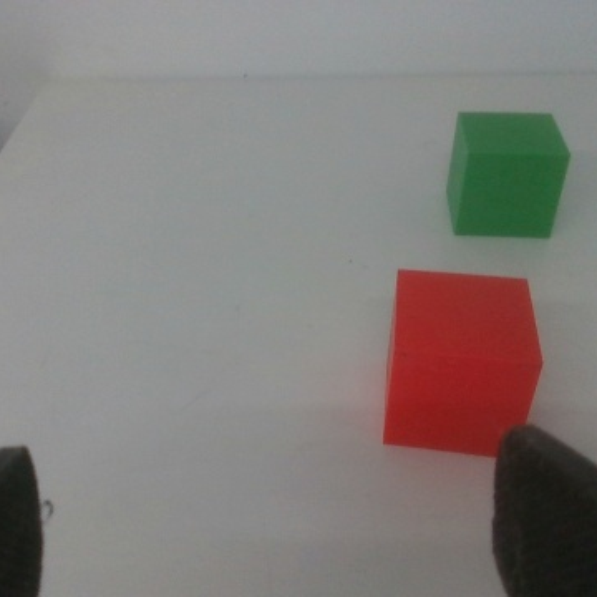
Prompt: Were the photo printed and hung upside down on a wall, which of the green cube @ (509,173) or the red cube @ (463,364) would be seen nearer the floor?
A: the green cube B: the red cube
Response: A

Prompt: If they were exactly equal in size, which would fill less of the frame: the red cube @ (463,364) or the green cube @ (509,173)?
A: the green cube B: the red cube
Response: A

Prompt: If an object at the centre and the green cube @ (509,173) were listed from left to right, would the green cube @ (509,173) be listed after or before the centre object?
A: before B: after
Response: B

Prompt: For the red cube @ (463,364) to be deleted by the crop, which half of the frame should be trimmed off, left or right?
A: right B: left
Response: A

